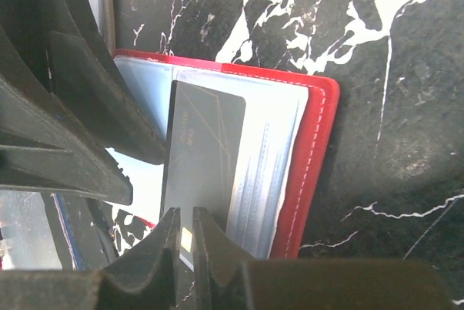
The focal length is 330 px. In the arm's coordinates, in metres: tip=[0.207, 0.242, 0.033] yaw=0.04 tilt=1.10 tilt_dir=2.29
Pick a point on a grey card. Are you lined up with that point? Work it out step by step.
Grey card: at (202, 148)
Where the gripper would land if lowered vertically: (223, 206)
Error right in the picture ~ 0.002 m
Error up in the picture ~ 0.029 m
Picture right, in the arm's axes = (cos(yaw), sin(yaw)) = (cos(0.04), sin(0.04)) = (0.999, 0.040)
Picture up, in the arm's axes = (-sin(yaw), cos(yaw)) = (-0.040, 0.999)
Move = error right * picture right + error up * picture up = 0.002 * (0.999, 0.040) + 0.029 * (-0.040, 0.999) = (0.001, 0.029) m
Target = tip + move = (0.207, 0.242) + (0.001, 0.029) = (0.208, 0.271) m
Length of the move = sqrt(0.001**2 + 0.029**2) = 0.029 m
Lined up (within 0.02 m)? 0.029 >= 0.02, so no
